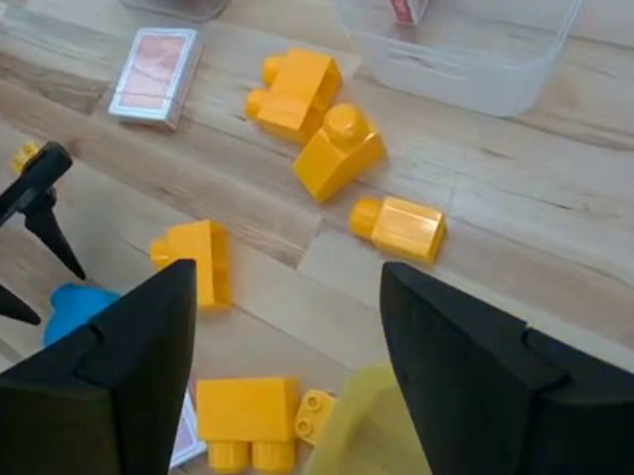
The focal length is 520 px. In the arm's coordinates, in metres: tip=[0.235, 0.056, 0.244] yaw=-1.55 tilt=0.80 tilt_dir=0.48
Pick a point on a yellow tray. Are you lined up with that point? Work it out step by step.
Yellow tray: pixel (371, 447)
Where the gripper would land if lowered straight down: (428, 345)
Offset right in the picture ≈ -0.041 m
Offset up in the picture ≈ -0.062 m
Picture right, in the arm's axes = (cos(yaw), sin(yaw)) = (cos(-1.55), sin(-1.55)) = (0.021, -1.000)
Picture up, in the arm's axes = (-sin(yaw), cos(yaw)) = (1.000, 0.021)
Move = offset right × picture right + offset up × picture up = -0.041 × (0.021, -1.000) + (-0.062) × (1.000, 0.021) = (-0.063, 0.040) m
Goal = tip + move = (0.235, 0.056) + (-0.063, 0.040) = (0.172, 0.096) m
Length of the move = √((-0.063)² + 0.040²) = 0.075 m
Lined up (within 0.02 m)? 0.075 ≥ 0.02, so no
